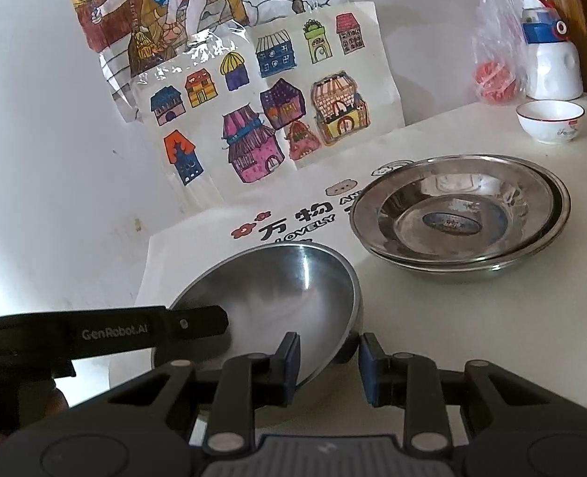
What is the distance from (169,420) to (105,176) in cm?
51.7

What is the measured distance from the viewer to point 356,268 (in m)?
0.271

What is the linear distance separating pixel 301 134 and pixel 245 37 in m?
0.172

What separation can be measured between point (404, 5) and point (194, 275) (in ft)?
1.662

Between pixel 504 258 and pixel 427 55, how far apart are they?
45.8cm

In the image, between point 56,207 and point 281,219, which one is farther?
point 56,207

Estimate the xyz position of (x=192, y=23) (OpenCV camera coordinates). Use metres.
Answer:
(-0.151, -0.307, 0.412)

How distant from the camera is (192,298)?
0.671ft

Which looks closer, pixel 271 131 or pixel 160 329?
pixel 160 329

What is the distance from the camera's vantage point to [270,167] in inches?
20.82

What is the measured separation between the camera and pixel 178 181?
0.510m

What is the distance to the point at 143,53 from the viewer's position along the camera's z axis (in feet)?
1.369

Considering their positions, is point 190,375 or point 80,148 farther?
point 80,148

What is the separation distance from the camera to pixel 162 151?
48.5cm

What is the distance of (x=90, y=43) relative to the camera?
1.264ft

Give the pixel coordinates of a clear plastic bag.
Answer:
(495, 40)

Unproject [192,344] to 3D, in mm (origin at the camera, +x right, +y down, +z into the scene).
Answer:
(-56, 57, 179)

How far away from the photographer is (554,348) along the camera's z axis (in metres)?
0.139
